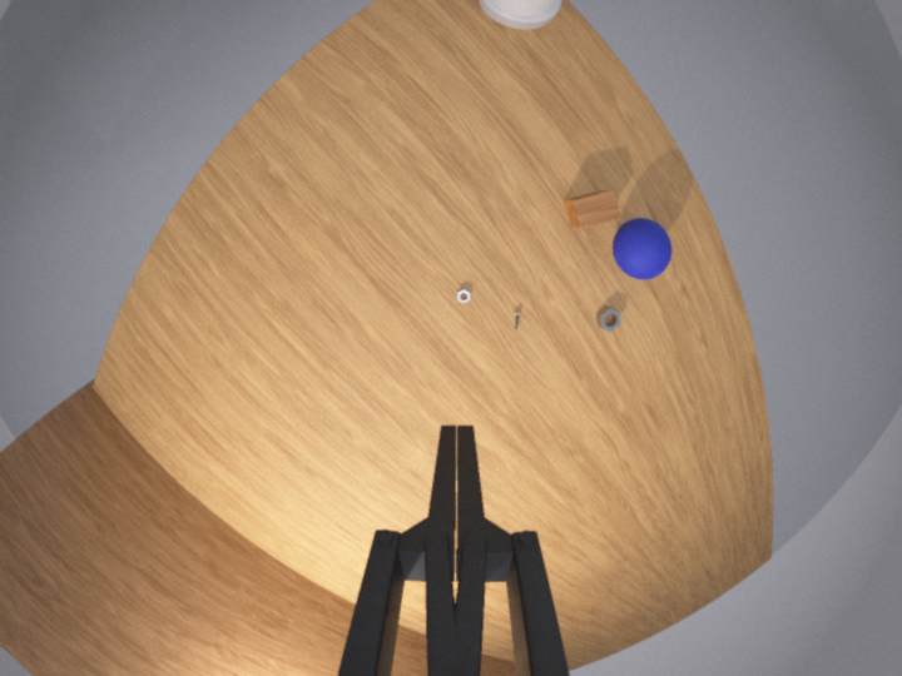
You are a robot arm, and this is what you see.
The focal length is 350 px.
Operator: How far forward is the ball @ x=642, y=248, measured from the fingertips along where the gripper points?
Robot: roughly 19.6 centimetres
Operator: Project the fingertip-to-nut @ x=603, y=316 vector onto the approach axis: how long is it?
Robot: roughly 24.1 centimetres
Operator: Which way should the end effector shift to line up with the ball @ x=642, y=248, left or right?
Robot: right
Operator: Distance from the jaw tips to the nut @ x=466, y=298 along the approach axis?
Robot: roughly 24.4 centimetres
